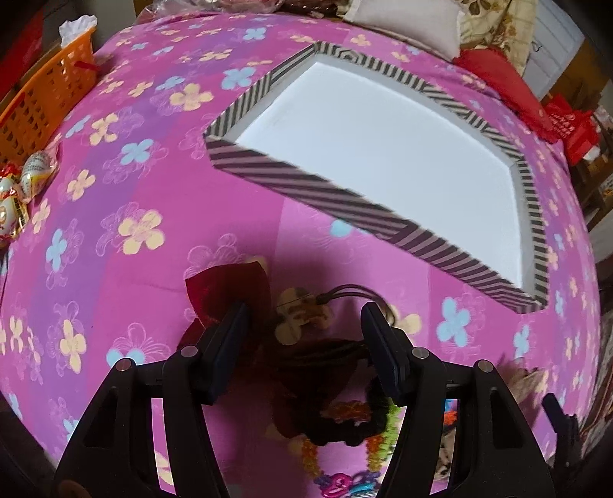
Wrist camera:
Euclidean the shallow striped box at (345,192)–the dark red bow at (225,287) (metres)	0.084
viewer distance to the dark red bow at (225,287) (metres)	0.116
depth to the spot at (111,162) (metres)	0.162
